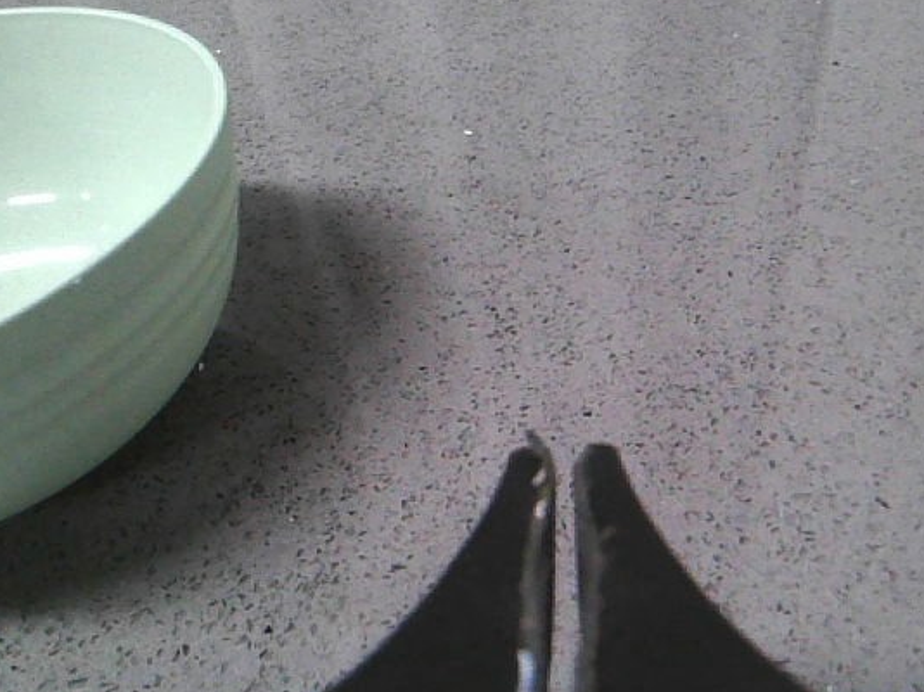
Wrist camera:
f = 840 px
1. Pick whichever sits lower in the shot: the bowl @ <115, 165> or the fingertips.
The fingertips
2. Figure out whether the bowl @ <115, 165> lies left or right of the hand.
Left
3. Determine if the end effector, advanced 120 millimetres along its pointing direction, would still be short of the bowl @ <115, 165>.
Yes
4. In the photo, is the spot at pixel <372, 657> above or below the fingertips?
Below
